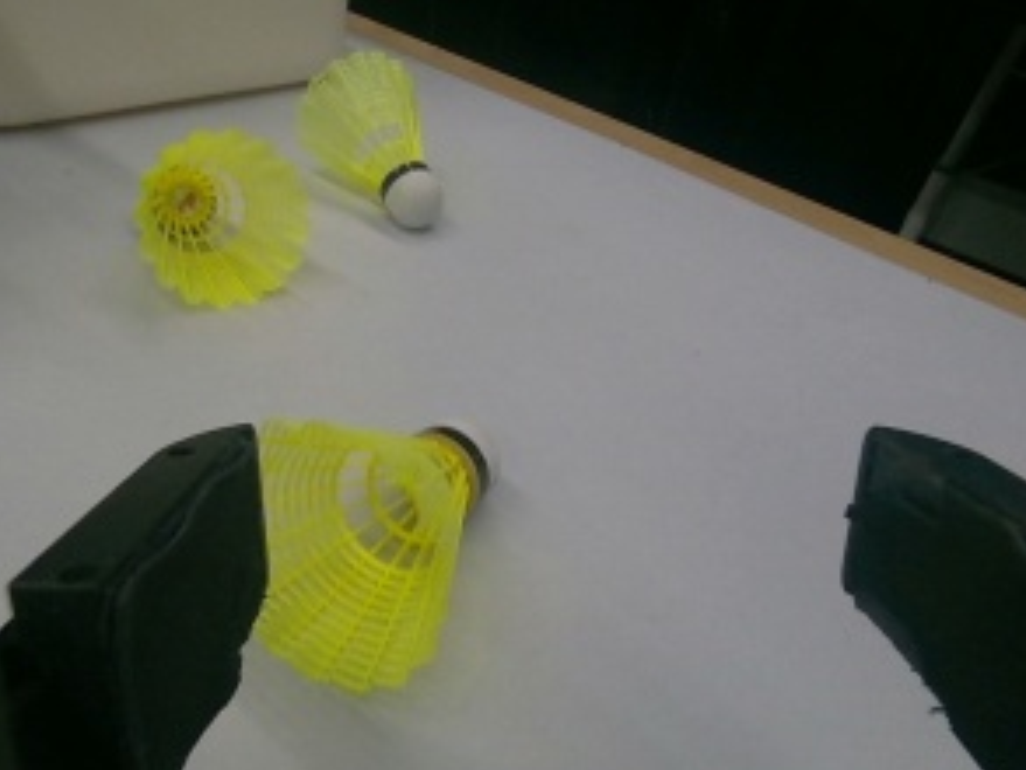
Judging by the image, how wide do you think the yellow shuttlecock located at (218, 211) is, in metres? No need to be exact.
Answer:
0.06m
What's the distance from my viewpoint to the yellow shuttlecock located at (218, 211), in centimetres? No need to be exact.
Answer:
29cm
